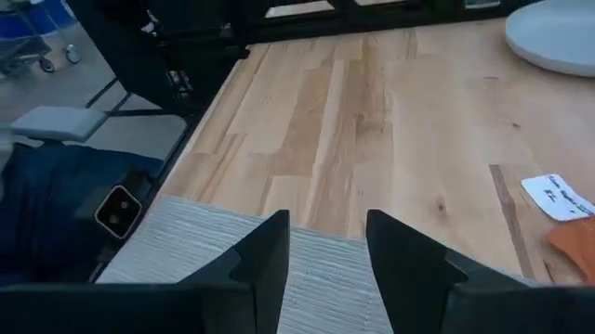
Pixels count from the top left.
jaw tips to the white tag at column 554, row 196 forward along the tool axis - 14 centimetres
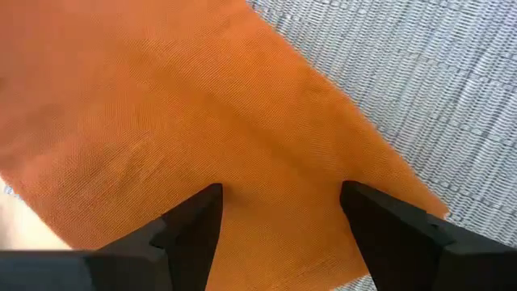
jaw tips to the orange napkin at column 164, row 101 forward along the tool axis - 2 centimetres
